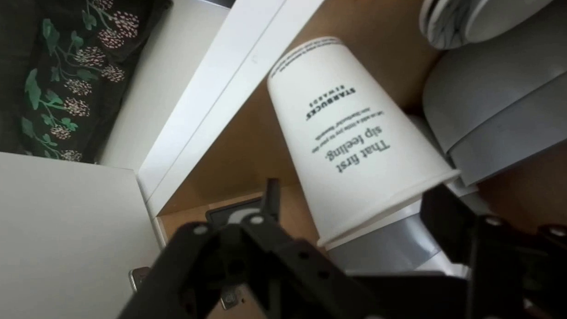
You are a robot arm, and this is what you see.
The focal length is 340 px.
Find the depth of the cup located at (347, 139). 14.9 centimeters
Would the surface at (53, 176) be more than 12 centimeters from the camera in this shot? True or false? true
Find the depth of the surface at (266, 87). 19.6 centimeters
